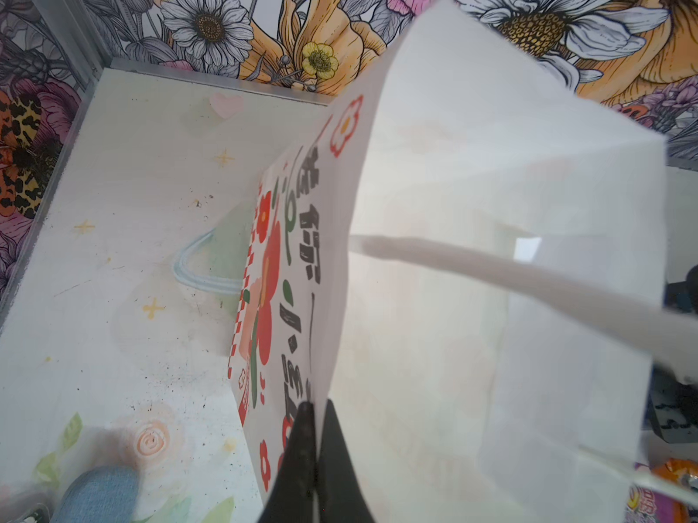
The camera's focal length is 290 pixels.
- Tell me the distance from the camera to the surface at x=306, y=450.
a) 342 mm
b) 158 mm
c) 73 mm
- c
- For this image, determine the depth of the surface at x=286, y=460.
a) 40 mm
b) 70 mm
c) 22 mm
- b
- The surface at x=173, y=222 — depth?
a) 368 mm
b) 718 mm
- a
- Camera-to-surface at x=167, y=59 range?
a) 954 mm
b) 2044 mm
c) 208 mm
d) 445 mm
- d
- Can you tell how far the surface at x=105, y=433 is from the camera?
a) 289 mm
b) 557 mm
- a
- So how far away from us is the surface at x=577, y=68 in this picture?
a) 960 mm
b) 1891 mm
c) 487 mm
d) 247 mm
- c
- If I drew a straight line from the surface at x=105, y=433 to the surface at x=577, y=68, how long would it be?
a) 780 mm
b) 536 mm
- a
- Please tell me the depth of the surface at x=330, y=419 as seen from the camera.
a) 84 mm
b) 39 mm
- a
